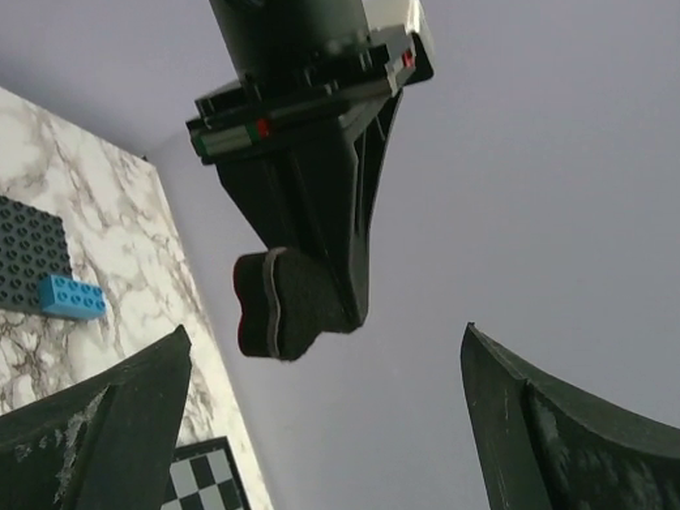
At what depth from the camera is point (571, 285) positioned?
62.7cm

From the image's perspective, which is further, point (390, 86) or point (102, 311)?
point (102, 311)

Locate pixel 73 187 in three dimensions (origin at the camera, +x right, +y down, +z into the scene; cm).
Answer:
(-33.6, -8.5, 65.1)

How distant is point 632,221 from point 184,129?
695 mm

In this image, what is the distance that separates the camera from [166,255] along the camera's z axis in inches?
30.41

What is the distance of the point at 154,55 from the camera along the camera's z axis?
719 mm

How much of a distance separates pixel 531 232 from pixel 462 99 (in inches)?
8.36

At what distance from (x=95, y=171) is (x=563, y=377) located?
66.8 cm

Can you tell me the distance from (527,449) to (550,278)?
1.930ft

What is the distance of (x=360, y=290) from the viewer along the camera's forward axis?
21.1cm

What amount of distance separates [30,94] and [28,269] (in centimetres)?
31.3

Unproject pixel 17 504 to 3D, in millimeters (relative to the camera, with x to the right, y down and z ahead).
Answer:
(-46, 36, 71)

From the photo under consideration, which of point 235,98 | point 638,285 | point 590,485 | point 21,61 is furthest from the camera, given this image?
point 21,61

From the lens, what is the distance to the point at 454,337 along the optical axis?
0.67 meters

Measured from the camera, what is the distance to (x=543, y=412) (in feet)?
0.29

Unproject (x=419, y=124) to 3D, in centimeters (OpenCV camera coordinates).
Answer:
(11.4, -18.5, 73.7)

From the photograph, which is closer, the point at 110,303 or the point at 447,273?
the point at 110,303

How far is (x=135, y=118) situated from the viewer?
0.81 m

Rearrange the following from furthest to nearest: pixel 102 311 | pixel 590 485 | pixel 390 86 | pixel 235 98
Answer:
pixel 102 311, pixel 235 98, pixel 390 86, pixel 590 485

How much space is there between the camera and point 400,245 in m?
0.72

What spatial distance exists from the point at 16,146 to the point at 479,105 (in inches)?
22.88

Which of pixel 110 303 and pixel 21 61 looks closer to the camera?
pixel 110 303

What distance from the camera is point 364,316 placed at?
21.4 centimetres
